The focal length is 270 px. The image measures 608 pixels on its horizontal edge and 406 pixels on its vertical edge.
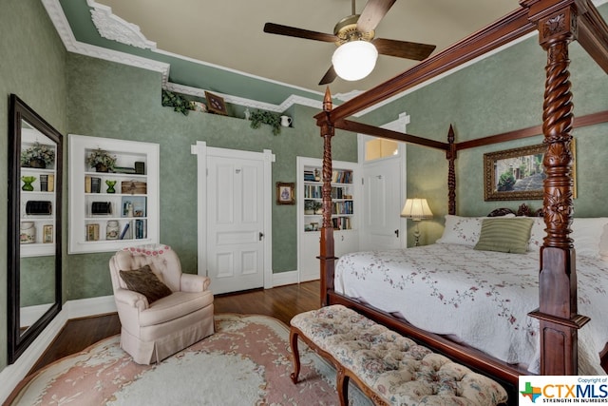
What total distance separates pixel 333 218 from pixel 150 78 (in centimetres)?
347

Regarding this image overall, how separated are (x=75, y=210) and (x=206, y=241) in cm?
149

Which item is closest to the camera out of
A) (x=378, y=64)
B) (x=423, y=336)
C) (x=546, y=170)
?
(x=546, y=170)

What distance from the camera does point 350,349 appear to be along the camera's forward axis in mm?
1437

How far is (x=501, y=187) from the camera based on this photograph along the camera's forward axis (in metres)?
3.21

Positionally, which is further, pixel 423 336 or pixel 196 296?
pixel 196 296

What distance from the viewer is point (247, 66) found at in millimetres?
3746

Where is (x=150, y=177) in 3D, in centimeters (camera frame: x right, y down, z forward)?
(-195, -33, 347)

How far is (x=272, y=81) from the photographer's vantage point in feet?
13.7

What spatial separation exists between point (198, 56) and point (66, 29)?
4.27ft

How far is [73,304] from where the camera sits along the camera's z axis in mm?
3086

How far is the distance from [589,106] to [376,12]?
2.41 m

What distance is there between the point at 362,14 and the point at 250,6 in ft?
4.64

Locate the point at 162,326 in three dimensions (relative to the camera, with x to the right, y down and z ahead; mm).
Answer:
(-1134, 993, 2195)

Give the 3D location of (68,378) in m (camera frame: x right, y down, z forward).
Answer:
(-1.70, 1.27, 1.98)

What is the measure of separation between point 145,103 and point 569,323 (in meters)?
4.24

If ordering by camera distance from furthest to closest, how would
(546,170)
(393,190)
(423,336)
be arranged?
(393,190) > (423,336) > (546,170)

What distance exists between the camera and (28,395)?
1.81m

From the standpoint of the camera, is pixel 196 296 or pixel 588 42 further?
pixel 196 296

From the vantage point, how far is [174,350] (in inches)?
89.2

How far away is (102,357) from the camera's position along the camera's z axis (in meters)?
2.25

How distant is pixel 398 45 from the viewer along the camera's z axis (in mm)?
2180

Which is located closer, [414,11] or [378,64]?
[414,11]
